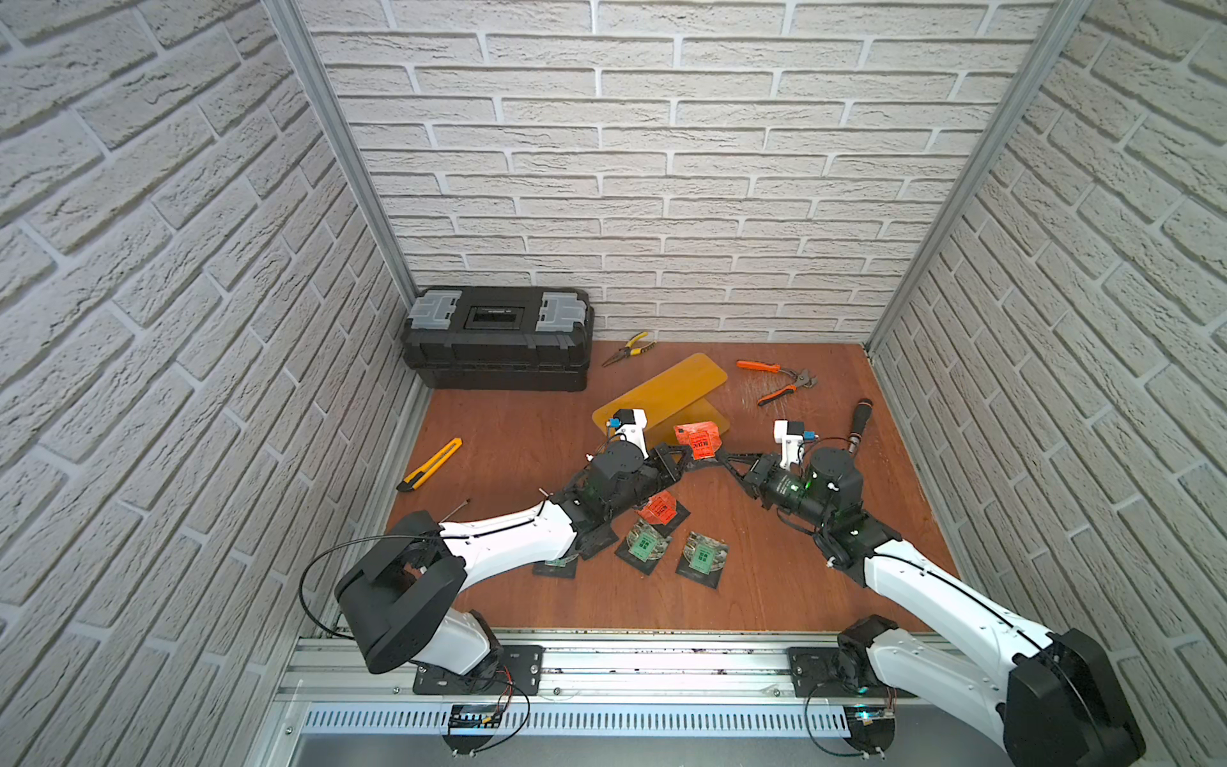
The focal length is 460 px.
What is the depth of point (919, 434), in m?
1.087
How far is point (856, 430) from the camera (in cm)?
105.8
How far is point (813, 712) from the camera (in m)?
0.723
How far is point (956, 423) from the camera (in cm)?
96.0
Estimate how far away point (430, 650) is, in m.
0.534
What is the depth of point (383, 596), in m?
0.453
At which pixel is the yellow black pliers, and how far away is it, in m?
(617, 356), 1.198 m
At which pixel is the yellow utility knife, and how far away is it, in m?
(430, 463), 0.986 m
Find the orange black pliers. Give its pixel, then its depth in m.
(802, 379), 1.145 m
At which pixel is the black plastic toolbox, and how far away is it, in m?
(539, 339), 1.003 m
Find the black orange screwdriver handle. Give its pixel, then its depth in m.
(863, 409), 1.081 m
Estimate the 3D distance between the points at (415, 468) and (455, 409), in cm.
17.2
